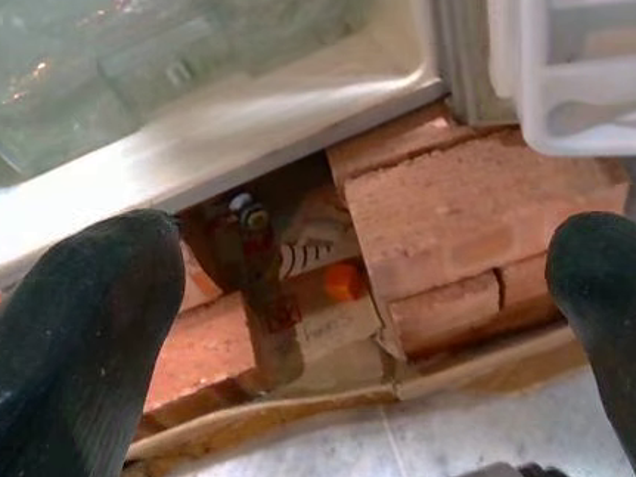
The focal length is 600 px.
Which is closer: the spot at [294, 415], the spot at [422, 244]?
The spot at [422, 244], by the look of it.
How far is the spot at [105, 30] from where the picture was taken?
It's roughly 456 mm from the lens.
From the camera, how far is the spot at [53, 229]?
The spot at [53, 229] sits about 477 mm away.
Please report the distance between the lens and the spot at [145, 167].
About 489 mm from the camera.
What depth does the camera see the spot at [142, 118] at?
518 mm from the camera.
